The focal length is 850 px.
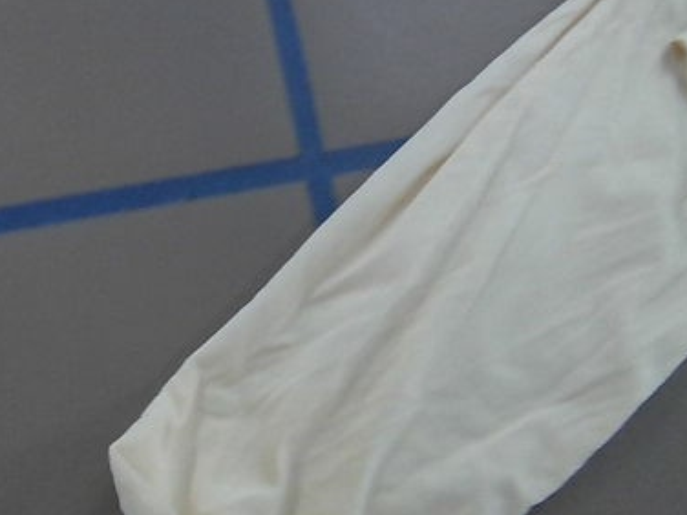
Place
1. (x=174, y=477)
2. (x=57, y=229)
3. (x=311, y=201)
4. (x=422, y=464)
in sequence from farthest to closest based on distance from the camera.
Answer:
(x=311, y=201)
(x=57, y=229)
(x=422, y=464)
(x=174, y=477)

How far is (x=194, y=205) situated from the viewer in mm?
324

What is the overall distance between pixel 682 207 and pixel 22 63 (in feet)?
0.847

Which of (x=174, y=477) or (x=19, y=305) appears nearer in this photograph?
(x=174, y=477)

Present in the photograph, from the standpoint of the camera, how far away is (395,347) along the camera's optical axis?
0.299 meters

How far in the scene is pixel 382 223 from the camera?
313mm

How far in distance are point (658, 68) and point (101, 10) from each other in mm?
220

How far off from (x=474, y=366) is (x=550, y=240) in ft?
0.185

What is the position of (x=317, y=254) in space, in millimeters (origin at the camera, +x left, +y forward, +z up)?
(9, 299, 1)

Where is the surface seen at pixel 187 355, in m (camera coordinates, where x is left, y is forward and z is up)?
(0.057, 0.306, -0.036)

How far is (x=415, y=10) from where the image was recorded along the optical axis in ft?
1.191

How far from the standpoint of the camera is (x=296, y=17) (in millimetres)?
352

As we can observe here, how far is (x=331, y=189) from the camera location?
336 millimetres

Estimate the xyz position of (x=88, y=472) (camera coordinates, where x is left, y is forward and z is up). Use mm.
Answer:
(90, 290, -76)

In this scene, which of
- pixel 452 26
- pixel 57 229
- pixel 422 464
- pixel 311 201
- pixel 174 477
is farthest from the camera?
pixel 452 26

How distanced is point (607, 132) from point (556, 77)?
1.11 inches

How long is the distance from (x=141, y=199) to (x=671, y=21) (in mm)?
220

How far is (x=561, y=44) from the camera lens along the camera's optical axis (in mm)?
338

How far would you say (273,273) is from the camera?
321 millimetres

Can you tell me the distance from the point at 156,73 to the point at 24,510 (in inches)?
6.79

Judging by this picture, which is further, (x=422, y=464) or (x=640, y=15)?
(x=640, y=15)

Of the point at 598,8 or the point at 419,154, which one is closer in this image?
the point at 419,154

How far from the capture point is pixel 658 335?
1.059 feet
